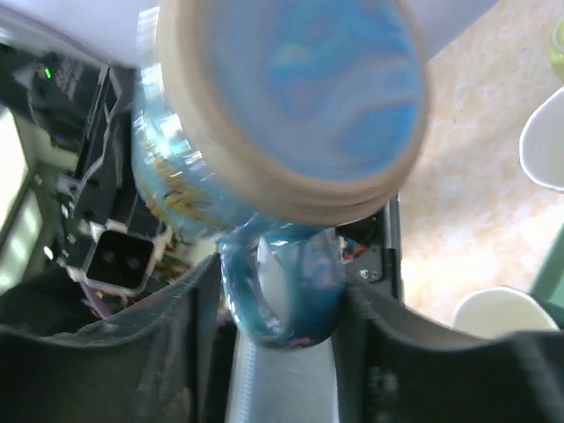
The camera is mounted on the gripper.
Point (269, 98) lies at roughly 8.0cm from the camera.
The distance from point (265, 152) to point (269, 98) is 1.3cm.
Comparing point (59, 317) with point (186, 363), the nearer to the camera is point (186, 363).
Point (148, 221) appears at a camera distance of 23.3cm.
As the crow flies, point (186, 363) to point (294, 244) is 4.3cm.
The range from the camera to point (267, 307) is 11.3cm.
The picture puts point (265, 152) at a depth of 7.8cm.
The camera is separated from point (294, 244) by 10.3cm.
